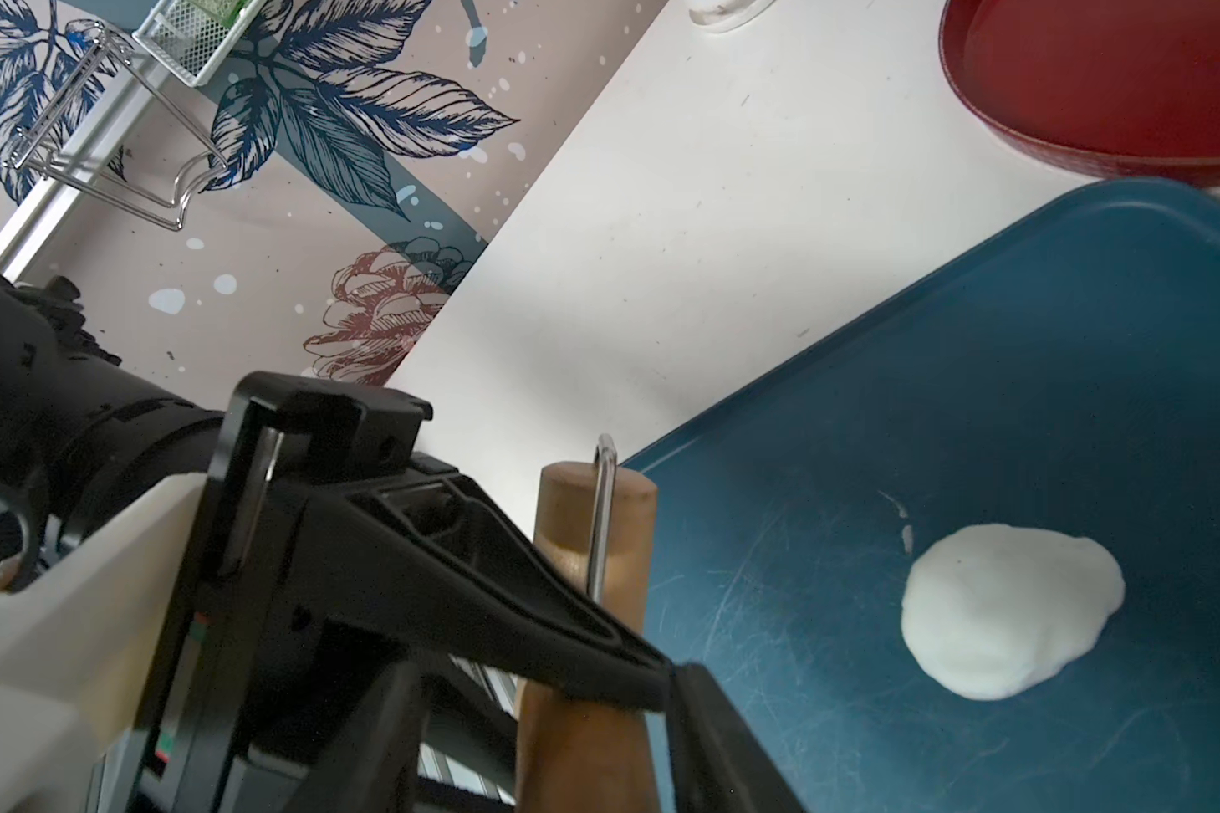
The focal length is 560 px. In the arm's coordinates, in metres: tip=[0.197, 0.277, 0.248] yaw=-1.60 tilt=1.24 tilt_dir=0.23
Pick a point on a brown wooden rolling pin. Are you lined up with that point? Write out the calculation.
Brown wooden rolling pin: pixel (566, 560)
Going straight down, the gripper lands at: (611, 713)
Error right in the image ≈ -0.016 m
Error up in the image ≈ 0.036 m
Image right, in the arm's axes = (cos(yaw), sin(yaw)) = (cos(-1.60), sin(-1.60)) = (-0.029, -1.000)
Image up, in the arm's axes = (-sin(yaw), cos(yaw)) = (1.000, -0.029)
Move = error right × image right + error up × image up = -0.016 × (-0.029, -1.000) + 0.036 × (1.000, -0.029) = (0.036, 0.015) m
New position = tip + move = (0.197, 0.277) + (0.036, 0.015) = (0.233, 0.292) m
Length of the move = √(0.036² + 0.015²) = 0.039 m
Lined up (within 0.02 m)? 0.039 ≥ 0.02, so no
